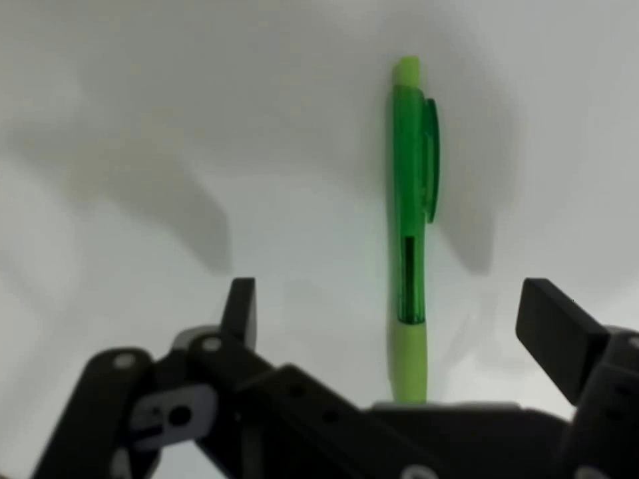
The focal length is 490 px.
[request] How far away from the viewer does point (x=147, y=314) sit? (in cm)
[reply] 17.8 cm
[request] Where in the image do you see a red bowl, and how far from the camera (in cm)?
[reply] No red bowl in this image
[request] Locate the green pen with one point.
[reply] (x=410, y=199)
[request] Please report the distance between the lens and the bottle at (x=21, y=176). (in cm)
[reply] Not found
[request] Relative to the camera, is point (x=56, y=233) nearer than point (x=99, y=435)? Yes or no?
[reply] No
